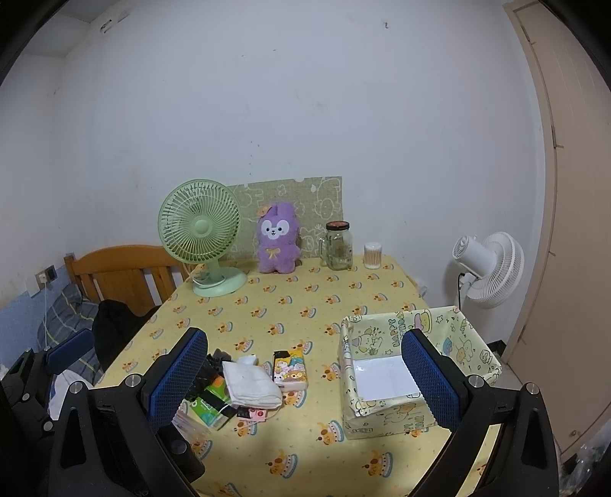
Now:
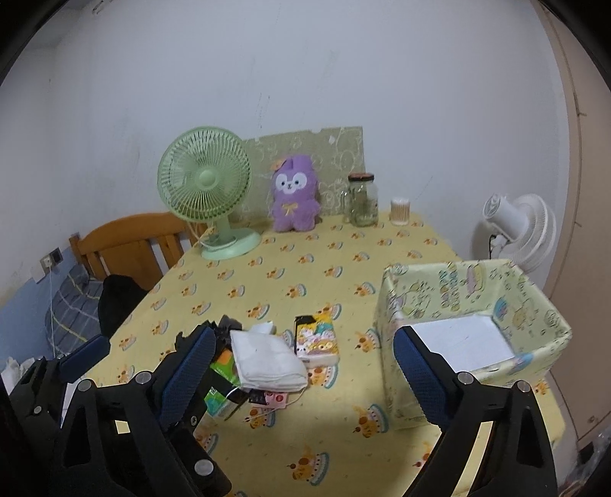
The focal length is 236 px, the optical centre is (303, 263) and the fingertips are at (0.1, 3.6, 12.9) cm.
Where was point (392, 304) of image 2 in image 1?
[344, 346]
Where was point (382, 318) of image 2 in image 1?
[340, 355]
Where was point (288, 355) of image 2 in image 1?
[267, 381]
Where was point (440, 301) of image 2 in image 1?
[391, 341]
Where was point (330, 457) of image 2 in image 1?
[298, 458]
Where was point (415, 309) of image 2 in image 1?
[369, 348]
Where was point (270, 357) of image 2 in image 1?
[253, 382]
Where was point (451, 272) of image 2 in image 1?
[399, 319]
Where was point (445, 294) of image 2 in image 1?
[395, 336]
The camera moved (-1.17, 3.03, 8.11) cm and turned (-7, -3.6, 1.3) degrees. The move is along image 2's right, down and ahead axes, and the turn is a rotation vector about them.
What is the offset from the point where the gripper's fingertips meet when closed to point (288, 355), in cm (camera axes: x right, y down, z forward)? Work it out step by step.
Same point in image 1: (267, 381)
Lens distortion: too large to triangulate
Estimated depth: about 24.2 cm
Right of the camera: about -1.6 cm
Down from the camera: about 10.1 cm
From the fingertips = (right, down, depth) - fingertips = (-1.6, 10.1, 24.2) - (0.1, 3.6, 12.9) = (-1.7, 6.5, 11.3) cm
Between the fingers? no
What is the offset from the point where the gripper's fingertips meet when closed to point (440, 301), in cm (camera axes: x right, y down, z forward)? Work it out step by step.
Same point in image 1: (391, 341)
Lens distortion: too large to triangulate
Estimated depth: about 26.0 cm
Right of the camera: about 17.3 cm
Down from the camera: about 4.8 cm
From the fingertips = (right, down, depth) - fingertips = (17.3, 4.8, 26.0) - (0.1, 3.6, 12.9) = (17.2, 1.2, 13.1) cm
Between the fingers? no
